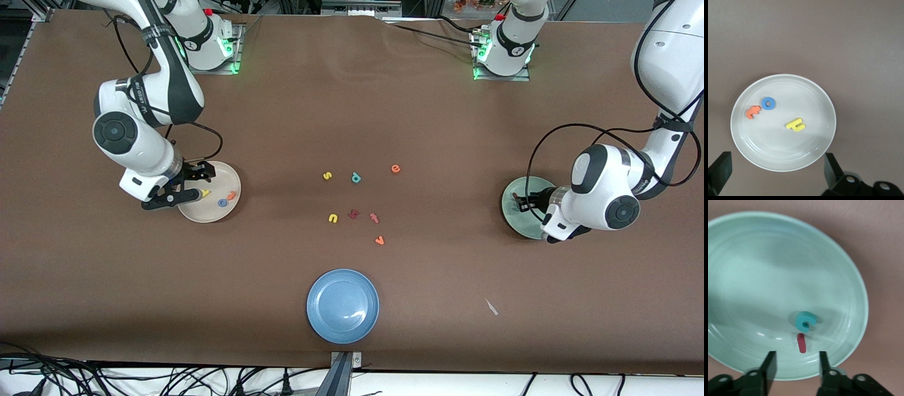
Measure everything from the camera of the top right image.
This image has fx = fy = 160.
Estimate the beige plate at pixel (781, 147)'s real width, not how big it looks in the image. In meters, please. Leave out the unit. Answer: 0.199
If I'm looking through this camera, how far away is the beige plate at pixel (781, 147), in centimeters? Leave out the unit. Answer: 33.0
